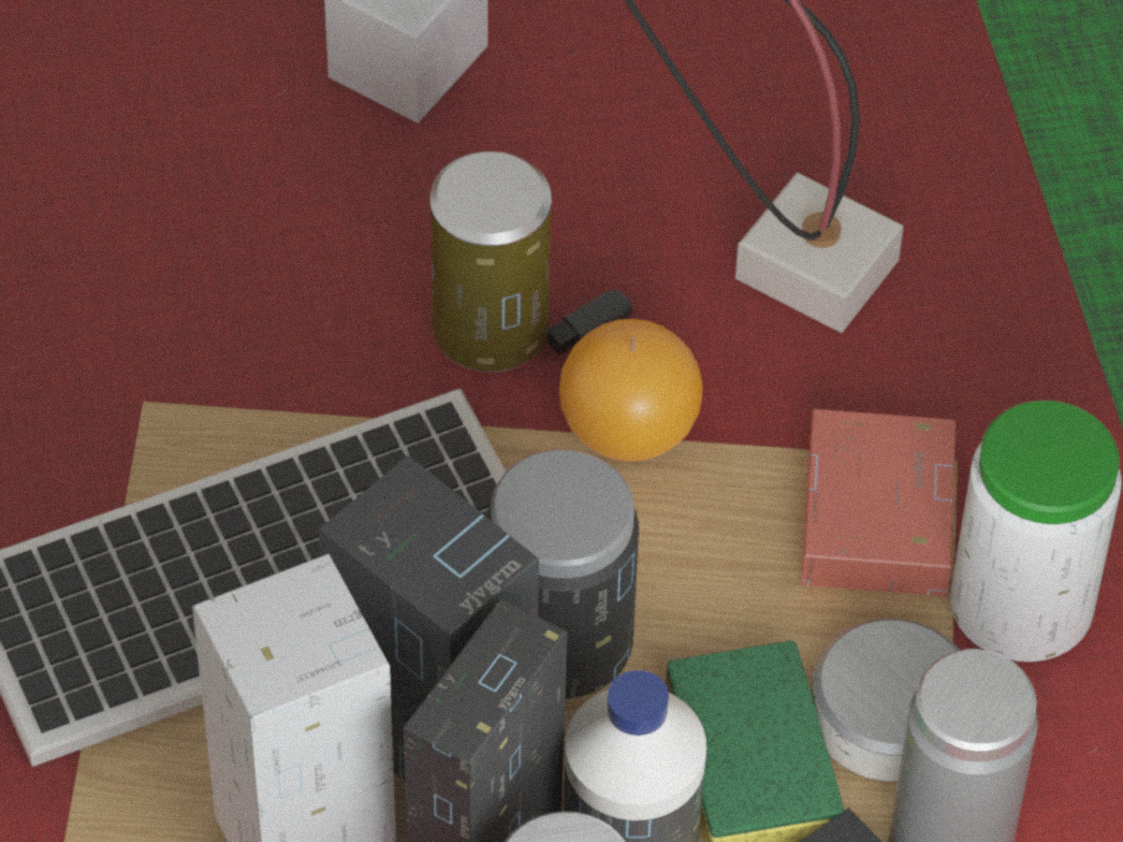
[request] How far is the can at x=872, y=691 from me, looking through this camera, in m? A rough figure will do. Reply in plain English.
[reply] Roughly 2.1 m.
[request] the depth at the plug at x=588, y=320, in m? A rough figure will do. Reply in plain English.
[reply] 2.2 m, roughly.
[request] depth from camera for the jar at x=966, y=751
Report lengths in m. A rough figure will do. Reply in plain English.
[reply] Somewhere near 1.9 m.
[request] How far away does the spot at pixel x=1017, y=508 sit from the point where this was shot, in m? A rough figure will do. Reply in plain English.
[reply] Roughly 2.0 m from the viewpoint.
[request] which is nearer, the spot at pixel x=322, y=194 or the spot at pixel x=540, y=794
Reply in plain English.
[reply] The spot at pixel x=540, y=794 is nearer the lens.
